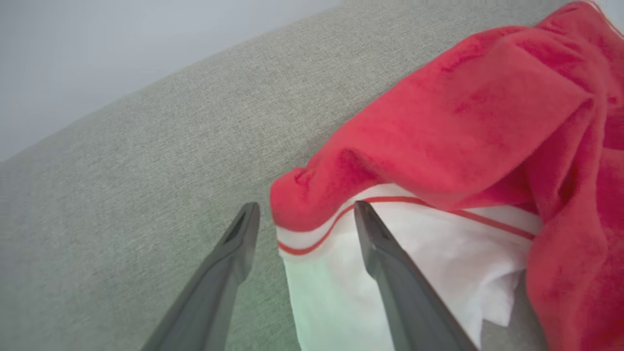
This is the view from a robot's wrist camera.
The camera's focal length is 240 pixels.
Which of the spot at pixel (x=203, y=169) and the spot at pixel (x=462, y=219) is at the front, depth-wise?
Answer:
the spot at pixel (x=462, y=219)
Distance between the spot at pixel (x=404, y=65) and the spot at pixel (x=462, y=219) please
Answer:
about 122 mm
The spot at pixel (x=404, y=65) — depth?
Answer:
about 184 mm
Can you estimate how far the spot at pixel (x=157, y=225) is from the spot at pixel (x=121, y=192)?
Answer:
about 42 mm
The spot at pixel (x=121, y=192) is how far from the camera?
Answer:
about 173 mm
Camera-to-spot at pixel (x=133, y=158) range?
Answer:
about 184 mm
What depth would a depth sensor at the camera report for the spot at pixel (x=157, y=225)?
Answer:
about 163 mm
